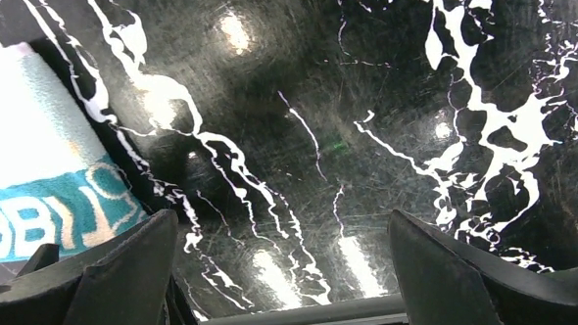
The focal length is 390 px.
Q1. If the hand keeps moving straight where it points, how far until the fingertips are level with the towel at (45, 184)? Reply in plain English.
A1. Measured along the approach axis, the fingertips are short of the towel by 5.7 cm.

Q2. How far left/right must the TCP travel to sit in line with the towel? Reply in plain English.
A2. Compared with the fingertips, the towel sits off to the side by 14.0 cm to the left.

